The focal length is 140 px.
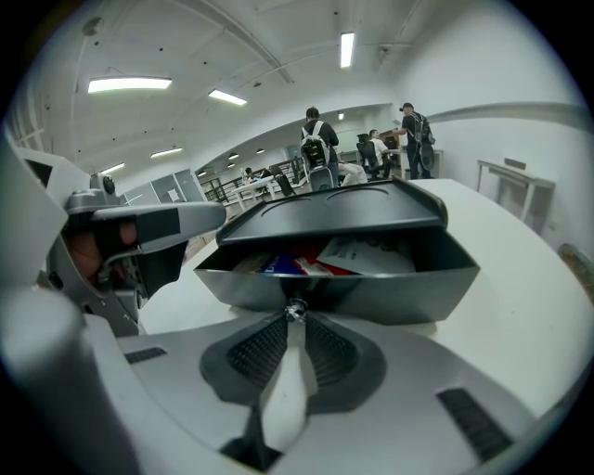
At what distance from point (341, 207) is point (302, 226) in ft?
0.179

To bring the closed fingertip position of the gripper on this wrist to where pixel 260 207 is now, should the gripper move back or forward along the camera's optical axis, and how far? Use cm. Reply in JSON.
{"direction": "forward", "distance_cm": 13.9}

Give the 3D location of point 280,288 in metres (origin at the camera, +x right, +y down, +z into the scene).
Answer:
(-0.015, 0.040, 0.112)

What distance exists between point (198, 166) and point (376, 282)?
250.32 inches

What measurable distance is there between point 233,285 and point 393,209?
170 millimetres

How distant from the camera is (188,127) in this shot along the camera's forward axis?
3.215m

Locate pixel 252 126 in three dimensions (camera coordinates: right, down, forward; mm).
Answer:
(-1396, -3466, 3473)

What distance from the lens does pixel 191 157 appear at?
4.019m

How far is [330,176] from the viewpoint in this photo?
5.462ft

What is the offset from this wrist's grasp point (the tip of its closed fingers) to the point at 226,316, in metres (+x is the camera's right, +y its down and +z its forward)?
(-0.080, 0.040, 0.040)

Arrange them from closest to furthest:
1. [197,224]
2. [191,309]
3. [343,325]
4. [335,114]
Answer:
[343,325], [197,224], [191,309], [335,114]

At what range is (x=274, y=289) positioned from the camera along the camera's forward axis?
0.114 metres

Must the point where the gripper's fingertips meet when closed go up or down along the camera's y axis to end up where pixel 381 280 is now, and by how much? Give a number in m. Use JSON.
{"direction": "up", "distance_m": 0.024}

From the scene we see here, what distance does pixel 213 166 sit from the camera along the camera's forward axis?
14.797 ft

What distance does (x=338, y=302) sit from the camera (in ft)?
0.347

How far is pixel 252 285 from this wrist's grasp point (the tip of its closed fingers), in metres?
0.037

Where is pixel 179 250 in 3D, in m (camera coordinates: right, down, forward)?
(-0.116, 0.011, 0.113)

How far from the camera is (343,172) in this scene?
231.7 centimetres

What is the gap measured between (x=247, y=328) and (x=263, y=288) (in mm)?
47

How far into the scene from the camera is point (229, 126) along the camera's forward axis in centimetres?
343.0

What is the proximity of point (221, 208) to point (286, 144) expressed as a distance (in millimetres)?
5095

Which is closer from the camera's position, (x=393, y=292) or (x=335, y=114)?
(x=393, y=292)

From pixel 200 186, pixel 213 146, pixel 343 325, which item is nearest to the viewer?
pixel 343 325

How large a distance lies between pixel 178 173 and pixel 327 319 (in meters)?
6.310

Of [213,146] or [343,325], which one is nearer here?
[343,325]

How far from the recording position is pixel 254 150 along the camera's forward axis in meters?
4.249

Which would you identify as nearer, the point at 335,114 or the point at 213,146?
the point at 335,114
